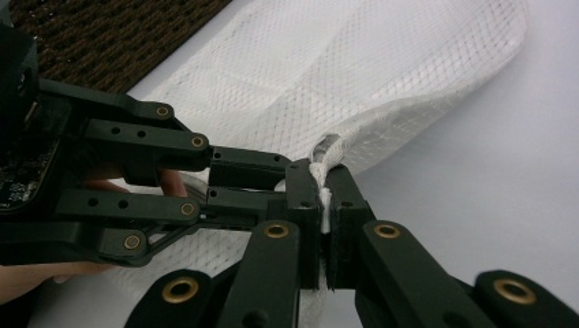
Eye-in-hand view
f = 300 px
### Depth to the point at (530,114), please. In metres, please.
around 0.191 m

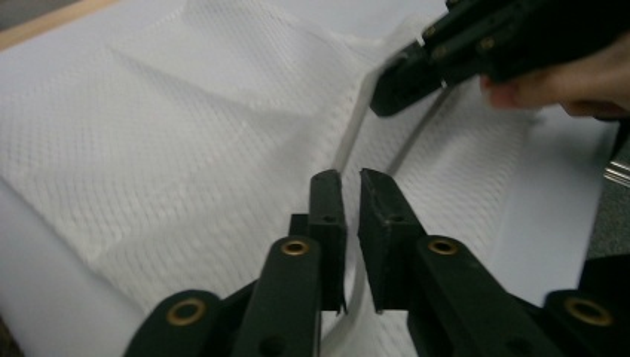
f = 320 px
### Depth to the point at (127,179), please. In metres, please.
around 0.213 m

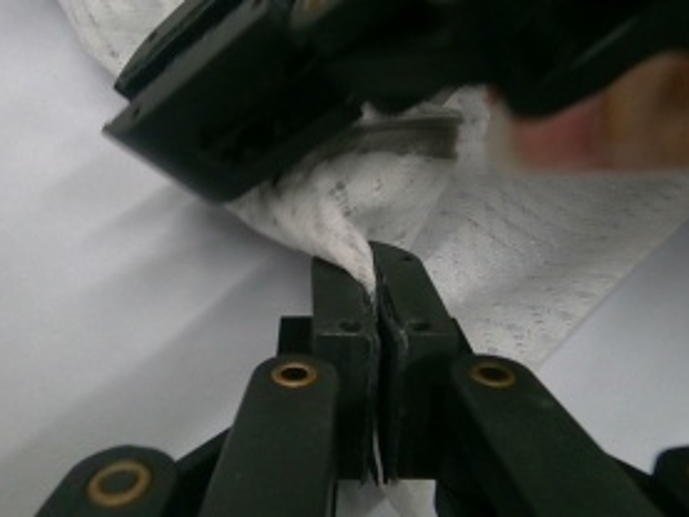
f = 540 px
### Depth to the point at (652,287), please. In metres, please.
around 0.135 m

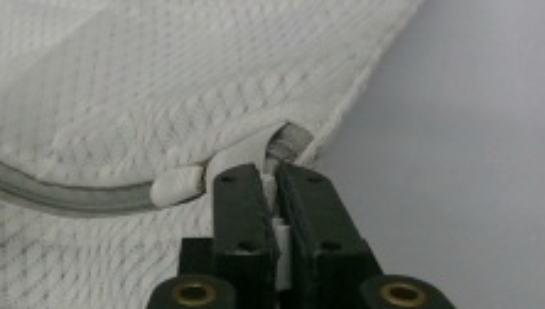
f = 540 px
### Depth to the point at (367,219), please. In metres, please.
around 0.173 m

